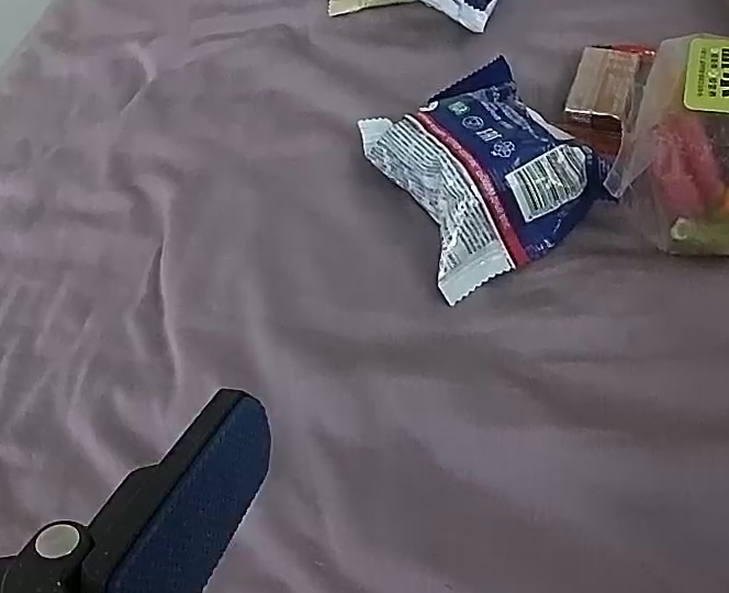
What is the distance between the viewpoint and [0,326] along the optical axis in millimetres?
298

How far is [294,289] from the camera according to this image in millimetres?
255

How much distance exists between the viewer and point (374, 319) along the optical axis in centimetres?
23.8

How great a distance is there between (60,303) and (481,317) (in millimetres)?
193

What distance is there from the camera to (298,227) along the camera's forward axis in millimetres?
271

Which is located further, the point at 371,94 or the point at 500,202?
the point at 371,94

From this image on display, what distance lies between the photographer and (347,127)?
29.4 cm

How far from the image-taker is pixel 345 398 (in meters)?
0.22

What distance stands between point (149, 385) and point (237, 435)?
0.518ft

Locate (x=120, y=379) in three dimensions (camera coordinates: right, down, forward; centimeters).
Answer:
(-9.9, 3.5, 25.9)

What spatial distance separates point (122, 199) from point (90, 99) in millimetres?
110

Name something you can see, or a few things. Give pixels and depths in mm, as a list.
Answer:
- small brown box (607,96): 255 mm
- purple bed sheet (545,560): 176 mm
- blue-and-white packet (484,176): 222 mm

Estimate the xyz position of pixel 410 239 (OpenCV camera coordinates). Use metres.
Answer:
(0.017, -0.021, 0.252)

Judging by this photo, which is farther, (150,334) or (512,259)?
(150,334)

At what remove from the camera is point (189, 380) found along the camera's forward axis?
0.810 ft

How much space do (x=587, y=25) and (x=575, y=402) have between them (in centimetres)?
18.9

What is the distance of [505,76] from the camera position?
27.3cm

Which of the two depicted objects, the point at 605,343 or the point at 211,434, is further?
the point at 605,343
